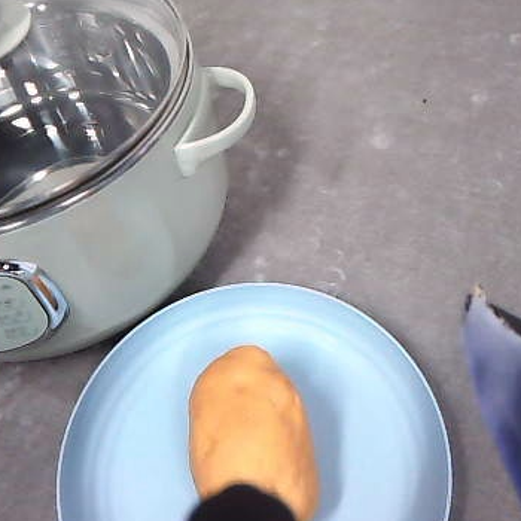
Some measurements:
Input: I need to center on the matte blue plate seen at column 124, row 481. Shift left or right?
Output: left
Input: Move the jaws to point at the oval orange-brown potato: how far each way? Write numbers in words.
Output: one centimetre right and fifteen centimetres down
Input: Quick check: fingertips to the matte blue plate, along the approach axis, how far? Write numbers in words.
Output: sixteen centimetres
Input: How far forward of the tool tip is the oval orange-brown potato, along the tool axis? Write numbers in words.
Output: fourteen centimetres
